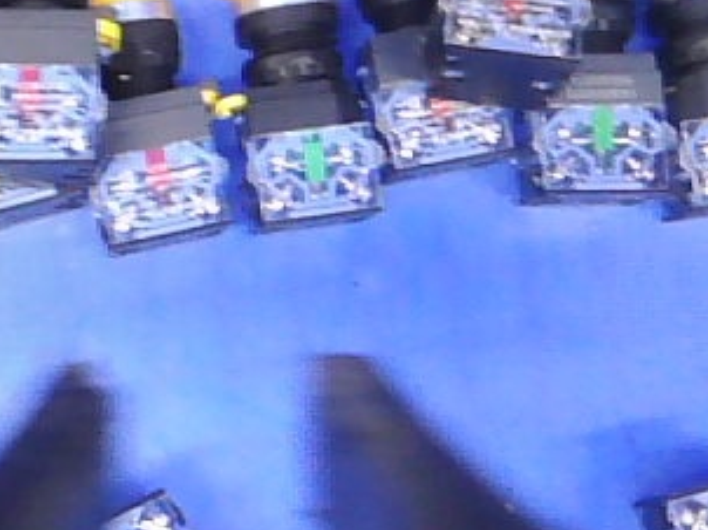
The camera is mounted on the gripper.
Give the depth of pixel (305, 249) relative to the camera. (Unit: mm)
327

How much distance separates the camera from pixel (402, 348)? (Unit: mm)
326

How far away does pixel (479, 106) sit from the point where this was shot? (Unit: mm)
314

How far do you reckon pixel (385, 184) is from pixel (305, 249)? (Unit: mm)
30

